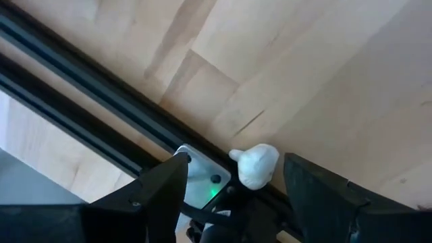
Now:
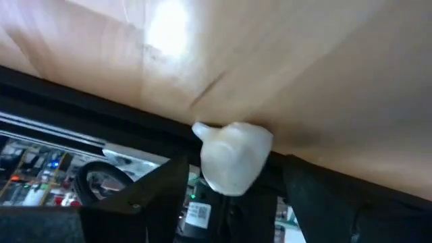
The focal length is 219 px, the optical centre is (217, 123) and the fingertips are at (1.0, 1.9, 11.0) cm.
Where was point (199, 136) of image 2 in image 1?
[234, 158]
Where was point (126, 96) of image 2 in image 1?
[200, 127]
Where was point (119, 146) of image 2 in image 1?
[190, 146]
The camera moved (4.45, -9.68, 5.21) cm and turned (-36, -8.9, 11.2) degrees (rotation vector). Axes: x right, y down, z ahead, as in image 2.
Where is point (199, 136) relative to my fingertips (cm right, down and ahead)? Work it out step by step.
Same point in image 1: (234, 158)
Lens distortion: small
With the camera's turn undone = (234, 158) rotated by (36, 8.9, -11.2) degrees = (266, 3)
Parallax in y = 3 - 136 = -133 px
Pixels from centre = 3 - 123 = -120 px
Depth = (focal length · move down - pixels from centre · move ahead) / parallax = (219 · (-9.68) - (-120) · 5.21) / (-133) = (-2119.92 - (-625.2)) / (-133) = -1494.72 / (-133) = 11.2 cm
Right of the camera = (x - centre x) · depth / focal length = (199 - 217) · 11.2 / 219 = -0.9 cm
Down from the camera = (y - centre y) · depth / focal length = (136 - 123) · 11.2 / 219 = 0.7 cm
From the fingertips = (right, down, depth) - fingertips = (-0.9, 0.7, 11.2) - (1.0, 1.9, 11.0) = (-1.9, -1.2, 0.2) cm
Would closing now pinch that exact spot? maybe
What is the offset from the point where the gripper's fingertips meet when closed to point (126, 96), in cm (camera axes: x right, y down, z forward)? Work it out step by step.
Same point in image 1: (200, 127)
Lens distortion: small
With the camera's turn undone = (200, 127) rotated by (36, 8.9, -11.2) degrees = (221, -29)
Parallax in y = -29 - 96 = -125 px
Pixels from centre = -29 - 123 = -152 px
Depth = (focal length · move down - pixels from centre · move ahead) / parallax = (219 · (-9.68) - (-152) · 5.21) / (-125) = (-2119.92 - (-791.92)) / (-125) = -1328 / (-125) = 10.6 cm
Right of the camera = (x - centre x) · depth / focal length = (126 - 217) · 10.6 / 219 = -4.4 cm
Down from the camera = (y - centre y) · depth / focal length = (96 - 123) · 10.6 / 219 = -1.3 cm
From the fingertips = (right, down, depth) - fingertips = (-4.4, -1.3, 10.6) - (1.0, 1.9, 11.0) = (-5.4, -3.2, -0.4) cm
Would closing now pinch that exact spot? no
